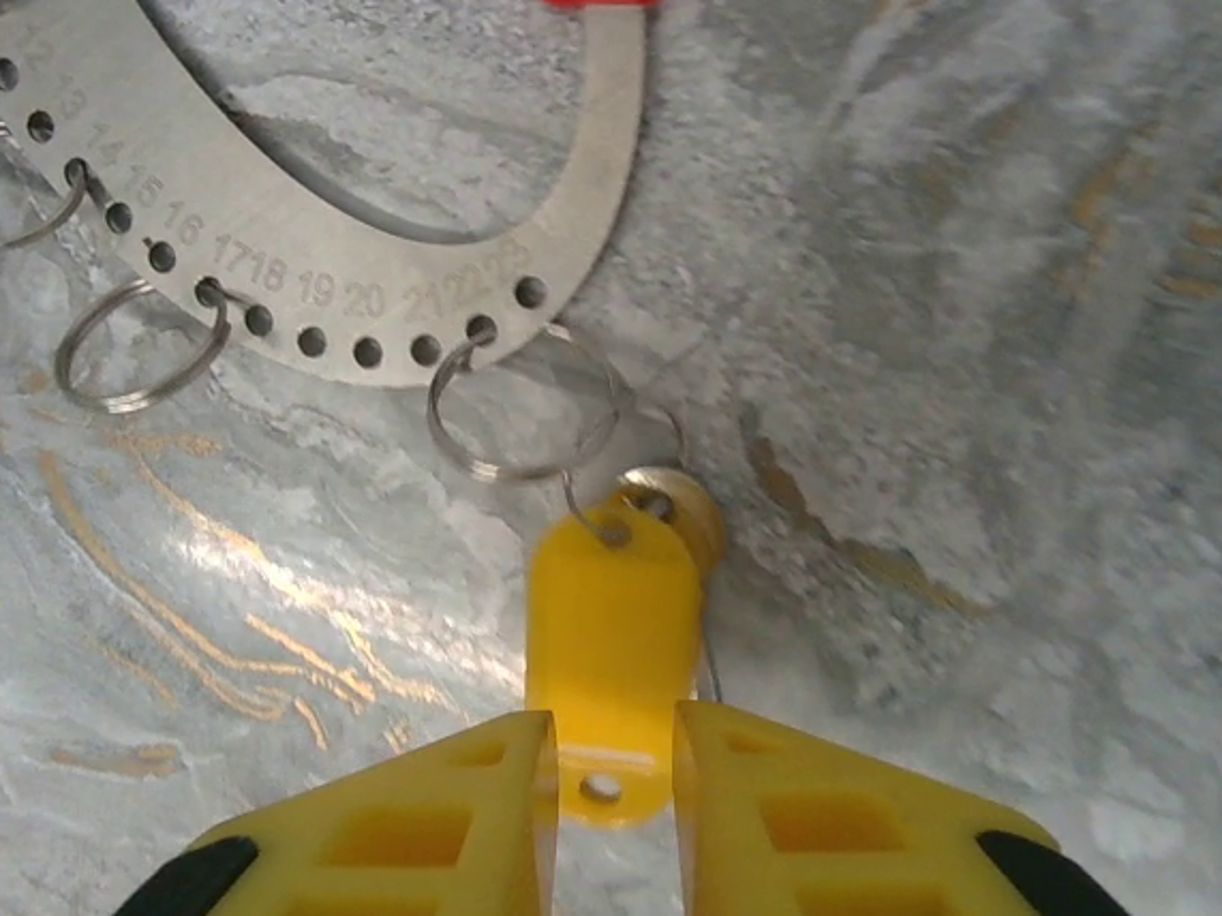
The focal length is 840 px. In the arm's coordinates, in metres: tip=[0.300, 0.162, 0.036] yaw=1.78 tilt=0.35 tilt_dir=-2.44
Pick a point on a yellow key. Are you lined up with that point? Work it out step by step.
Yellow key: pixel (606, 634)
Spot straight below the gripper: (632, 695)
Gap right in the picture ≈ -0.003 m
Gap up in the picture ≈ 0.008 m
Picture right, in the arm's axes = (cos(yaw), sin(yaw)) = (cos(1.78), sin(1.78)) = (-0.208, 0.978)
Picture up, in the arm's axes = (-sin(yaw), cos(yaw)) = (-0.978, -0.208)
Move = gap right · picture right + gap up · picture up = -0.003 · (-0.208, 0.978) + 0.008 · (-0.978, -0.208) = (-0.007, -0.005) m
New position = tip + move = (0.300, 0.162) + (-0.007, -0.005) = (0.293, 0.157) m
Length of the move = √((-0.007)² + (-0.005)²) = 0.009 m
Lined up (within 0.02 m)? 0.009 < 0.02, so yes
